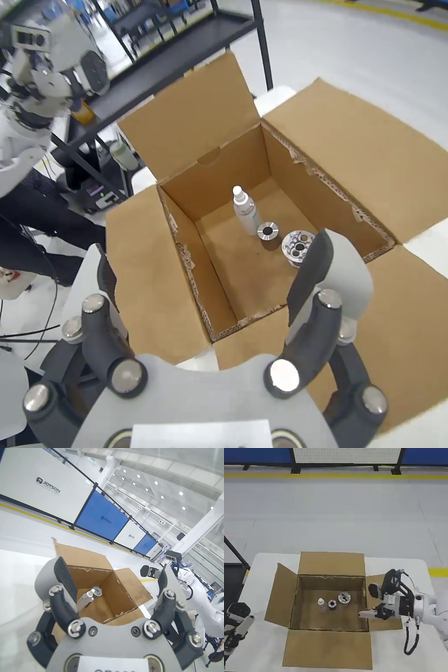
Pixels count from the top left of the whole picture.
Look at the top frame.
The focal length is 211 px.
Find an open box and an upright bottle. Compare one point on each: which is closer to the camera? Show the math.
Open box: at (380, 159), depth: about 25.6 cm
Upright bottle: at (244, 208), depth: about 36.5 cm
Depths: 25.6 < 36.5
Closer to the camera: open box
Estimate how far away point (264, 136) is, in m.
0.404
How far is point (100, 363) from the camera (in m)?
0.066
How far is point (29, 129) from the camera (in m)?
0.342
